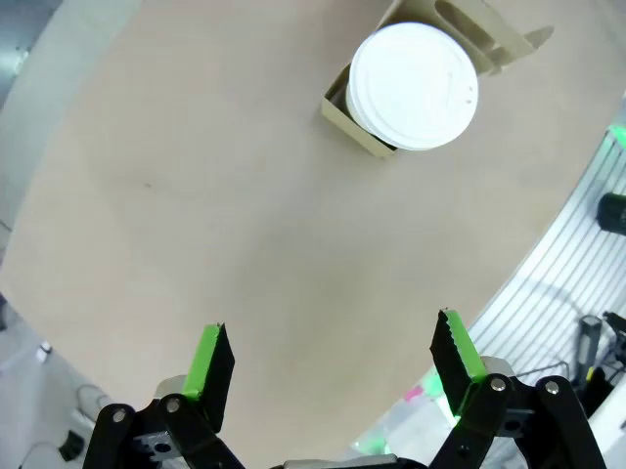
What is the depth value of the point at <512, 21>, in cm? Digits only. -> 35.2
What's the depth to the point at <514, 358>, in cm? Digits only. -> 59.9
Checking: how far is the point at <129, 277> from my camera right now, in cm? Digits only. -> 41.7
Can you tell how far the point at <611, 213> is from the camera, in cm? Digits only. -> 50.7
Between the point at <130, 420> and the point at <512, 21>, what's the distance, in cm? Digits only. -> 53.7
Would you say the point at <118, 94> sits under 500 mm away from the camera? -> Yes.
